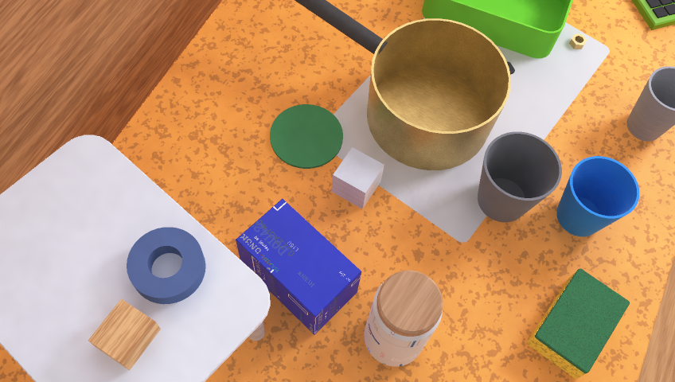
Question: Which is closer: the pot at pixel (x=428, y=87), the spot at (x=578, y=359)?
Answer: the spot at (x=578, y=359)

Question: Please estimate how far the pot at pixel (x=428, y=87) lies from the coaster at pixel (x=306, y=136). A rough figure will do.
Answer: ~18 cm

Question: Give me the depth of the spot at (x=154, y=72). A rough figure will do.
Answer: ~113 cm

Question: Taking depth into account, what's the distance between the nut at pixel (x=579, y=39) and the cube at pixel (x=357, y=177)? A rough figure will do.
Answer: ~41 cm

